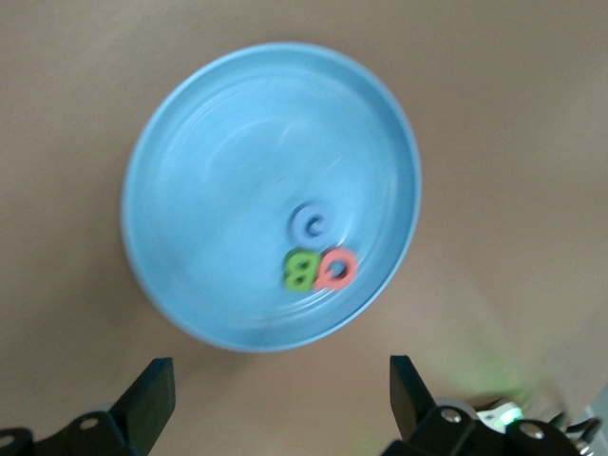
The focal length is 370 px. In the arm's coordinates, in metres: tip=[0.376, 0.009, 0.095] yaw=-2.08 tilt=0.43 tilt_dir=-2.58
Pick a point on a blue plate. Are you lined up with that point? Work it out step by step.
Blue plate: pixel (279, 128)
Going straight down, the gripper lands at: (234, 275)
Gap right in the image ≈ 0.037 m
Gap up in the image ≈ 0.096 m
Image right, in the arm's axes = (cos(yaw), sin(yaw)) = (cos(-2.08), sin(-2.08)) = (-0.487, -0.873)
Image up, in the arm's axes = (-sin(yaw), cos(yaw)) = (0.873, -0.487)
Move = gap right × image right + gap up × image up = 0.037 × (-0.487, -0.873) + 0.096 × (0.873, -0.487) = (0.066, -0.079) m
New position = tip + move = (0.376, 0.009) + (0.066, -0.079) = (0.442, -0.070) m
Distance to move = √(0.066² + (-0.079)²) = 0.103 m
Lined up (within 0.02 m)? 0.103 ≥ 0.02, so no
